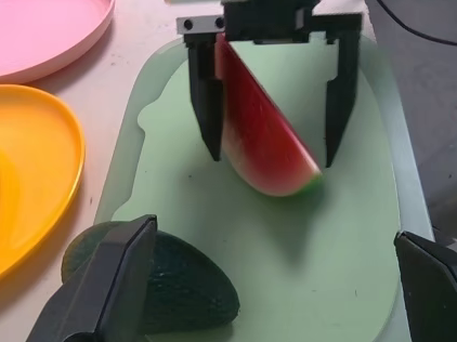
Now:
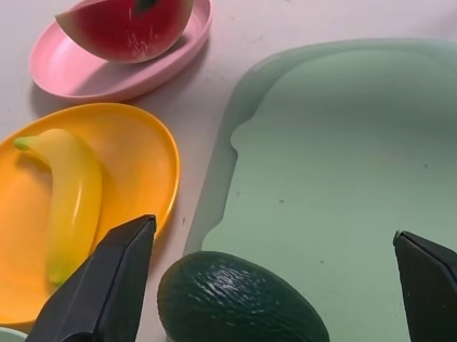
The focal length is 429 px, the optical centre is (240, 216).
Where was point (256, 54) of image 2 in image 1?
[161, 38]
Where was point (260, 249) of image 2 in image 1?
[170, 224]
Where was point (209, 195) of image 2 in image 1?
[117, 175]
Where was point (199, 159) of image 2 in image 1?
[105, 140]
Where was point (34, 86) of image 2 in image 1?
out of view
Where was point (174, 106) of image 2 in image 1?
[78, 89]
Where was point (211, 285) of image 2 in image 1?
hidden
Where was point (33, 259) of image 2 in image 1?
out of view
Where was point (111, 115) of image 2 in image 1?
[7, 97]
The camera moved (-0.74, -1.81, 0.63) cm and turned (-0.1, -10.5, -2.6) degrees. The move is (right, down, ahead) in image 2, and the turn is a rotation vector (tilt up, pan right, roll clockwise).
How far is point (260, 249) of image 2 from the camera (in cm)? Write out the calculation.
Same point in image 1: (170, 224)
Lens distortion: small
Without the rotation = (170, 224) rotated by (0.1, 10.5, 2.6) degrees = (249, 222)
Parallax in y = 222 − 249 = -27 px
Pixels from centre = 222 − 216 = 6 px
Depth = (focal length × move down − pixels from centre × move ahead) ÷ parallax = (429 × (-1.81) − 6 × 0.63) ÷ (-27) = (-776.49 − 3.78) ÷ (-27) = -780.27 ÷ (-27) = 28.9 cm
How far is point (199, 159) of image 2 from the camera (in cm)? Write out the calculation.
Same point in image 1: (105, 140)
Lens distortion: small
Without the rotation = (105, 140) rotated by (0.1, 10.5, 2.6) degrees = (191, 138)
Parallax in y = 138 − 159 = -21 px
Pixels from centre = 138 − 216 = -78 px
Depth = (focal length × move down − pixels from centre × move ahead) ÷ parallax = (429 × (-1.81) − (-78) × 0.63) ÷ (-21) = (-776.49 − (-49.14)) ÷ (-21) = -727.35 ÷ (-21) = 34.6 cm
